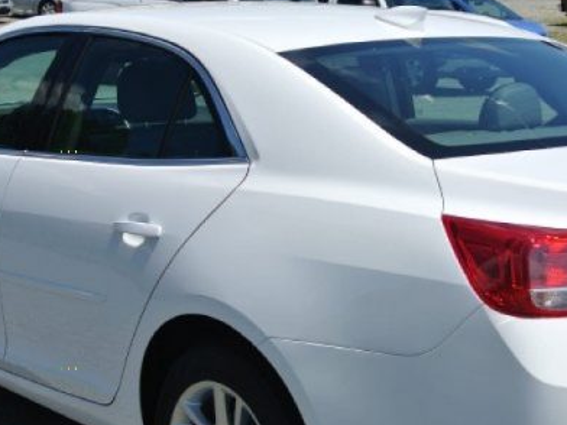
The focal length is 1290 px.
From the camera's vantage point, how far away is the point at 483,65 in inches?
170

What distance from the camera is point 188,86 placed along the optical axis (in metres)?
4.23

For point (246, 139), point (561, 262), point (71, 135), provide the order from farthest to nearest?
point (71, 135)
point (246, 139)
point (561, 262)

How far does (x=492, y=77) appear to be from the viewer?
4242mm

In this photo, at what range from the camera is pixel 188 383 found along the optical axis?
3878mm

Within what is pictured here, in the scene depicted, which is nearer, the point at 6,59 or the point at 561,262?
the point at 561,262

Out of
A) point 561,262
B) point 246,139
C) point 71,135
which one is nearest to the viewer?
point 561,262

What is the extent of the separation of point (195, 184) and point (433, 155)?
805 millimetres

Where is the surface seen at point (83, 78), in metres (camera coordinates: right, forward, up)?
(-0.71, 4.67, 0.47)

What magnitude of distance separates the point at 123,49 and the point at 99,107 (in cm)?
22

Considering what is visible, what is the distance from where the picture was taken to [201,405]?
12.8 feet

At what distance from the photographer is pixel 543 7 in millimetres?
49905

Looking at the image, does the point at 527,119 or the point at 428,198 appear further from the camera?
the point at 527,119

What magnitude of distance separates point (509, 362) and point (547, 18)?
41.3 metres

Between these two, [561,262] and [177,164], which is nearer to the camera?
[561,262]

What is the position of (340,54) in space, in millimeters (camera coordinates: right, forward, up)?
(182, 4115, 500)

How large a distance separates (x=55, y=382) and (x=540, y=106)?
191 cm

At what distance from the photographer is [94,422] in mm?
4405

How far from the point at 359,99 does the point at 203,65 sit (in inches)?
24.1

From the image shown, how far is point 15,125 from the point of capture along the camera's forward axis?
490cm

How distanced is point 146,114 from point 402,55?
2.86ft

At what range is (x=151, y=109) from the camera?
434 cm

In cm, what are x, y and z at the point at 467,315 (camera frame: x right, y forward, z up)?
(45, 315, -25)
